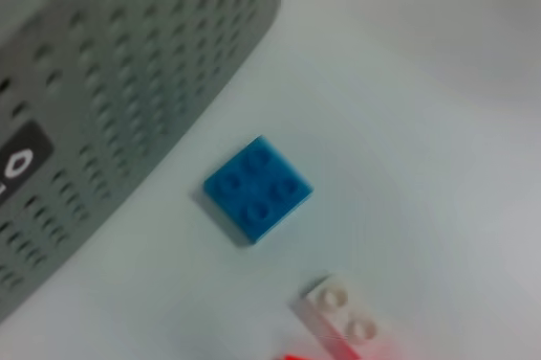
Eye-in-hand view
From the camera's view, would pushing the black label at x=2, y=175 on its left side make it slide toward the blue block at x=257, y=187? yes
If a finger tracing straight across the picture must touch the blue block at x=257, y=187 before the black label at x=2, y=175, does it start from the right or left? right
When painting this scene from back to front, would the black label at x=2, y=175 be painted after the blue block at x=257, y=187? yes
